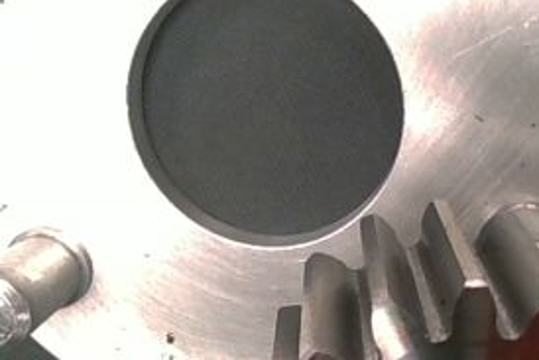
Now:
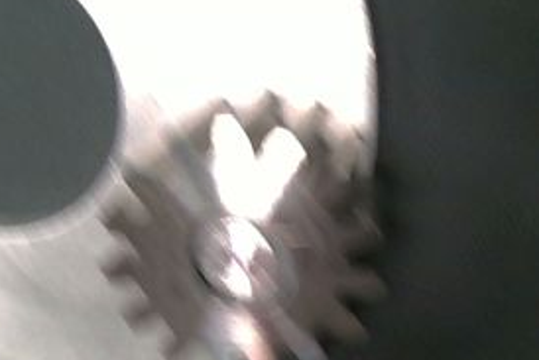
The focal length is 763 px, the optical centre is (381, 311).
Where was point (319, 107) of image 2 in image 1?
out of view
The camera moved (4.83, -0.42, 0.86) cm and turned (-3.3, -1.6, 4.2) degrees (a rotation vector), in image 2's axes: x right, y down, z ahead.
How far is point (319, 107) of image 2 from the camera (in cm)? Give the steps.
Same point in image 1: out of view, so can't triangulate
Estimated depth: about 12.7 cm
